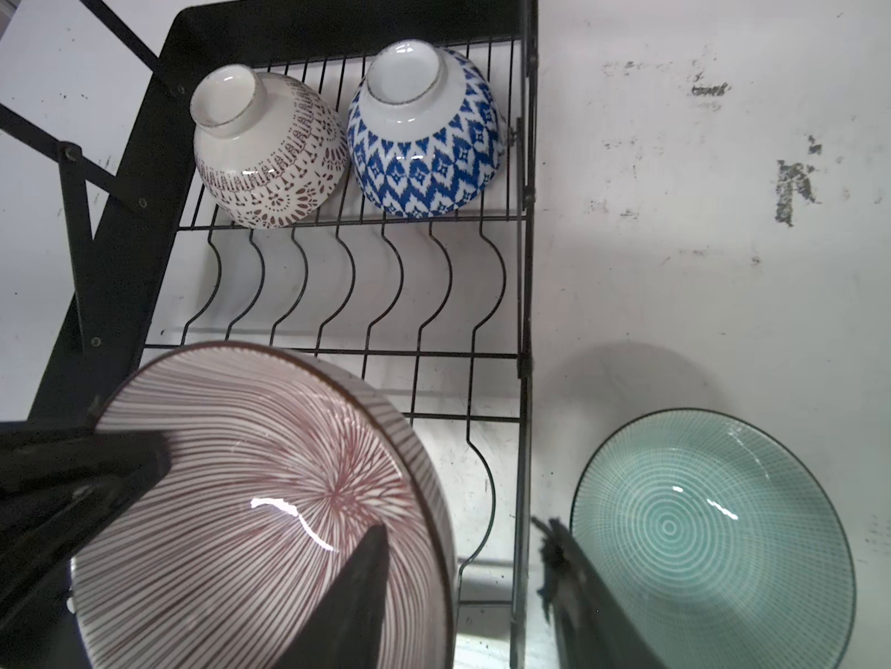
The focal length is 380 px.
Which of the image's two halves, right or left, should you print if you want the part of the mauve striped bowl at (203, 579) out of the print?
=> Right
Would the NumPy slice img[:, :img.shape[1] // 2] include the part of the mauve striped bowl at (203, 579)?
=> Yes
